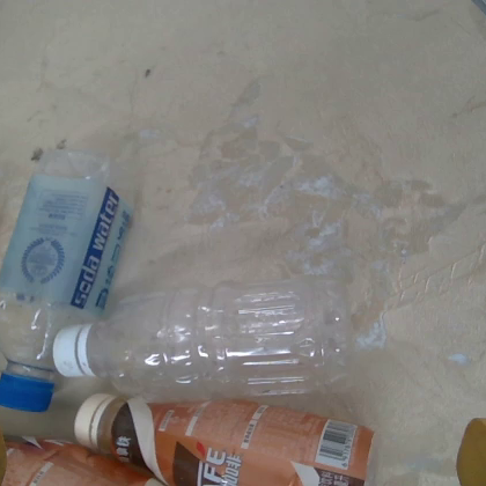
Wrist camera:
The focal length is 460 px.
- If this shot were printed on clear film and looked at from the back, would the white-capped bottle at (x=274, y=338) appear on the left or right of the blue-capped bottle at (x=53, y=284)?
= left
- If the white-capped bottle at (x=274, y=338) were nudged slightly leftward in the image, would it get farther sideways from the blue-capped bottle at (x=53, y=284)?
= no
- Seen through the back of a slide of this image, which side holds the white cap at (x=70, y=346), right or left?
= right
